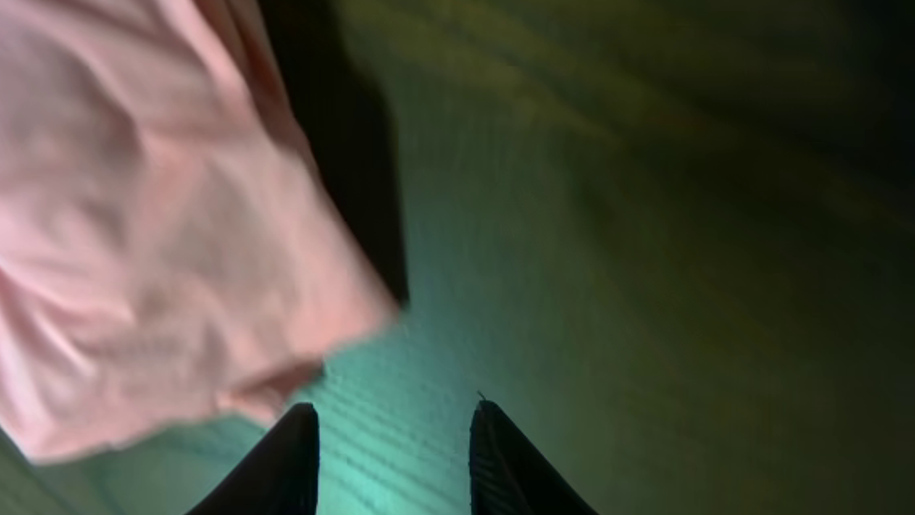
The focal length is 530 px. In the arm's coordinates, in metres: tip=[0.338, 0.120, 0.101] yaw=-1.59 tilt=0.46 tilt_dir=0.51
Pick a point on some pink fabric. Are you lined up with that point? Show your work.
Pink fabric: at (157, 278)
Spot straight below the gripper: (467, 331)
Gap right in the picture ~ -0.103 m
Gap up in the picture ~ 0.023 m
Picture right, in the arm's axes = (cos(yaw), sin(yaw)) = (cos(-1.59), sin(-1.59)) = (-0.019, -1.000)
Picture up, in the arm's axes = (-sin(yaw), cos(yaw)) = (1.000, -0.019)
Move = gap right * picture right + gap up * picture up = -0.103 * (-0.019, -1.000) + 0.023 * (1.000, -0.019) = (0.025, 0.103) m
Goal = tip + move = (0.338, 0.120) + (0.025, 0.103) = (0.363, 0.223) m
Length of the move = sqrt(0.025**2 + 0.103**2) = 0.106 m
Lined up (within 0.02 m)? 0.106 >= 0.02, so no
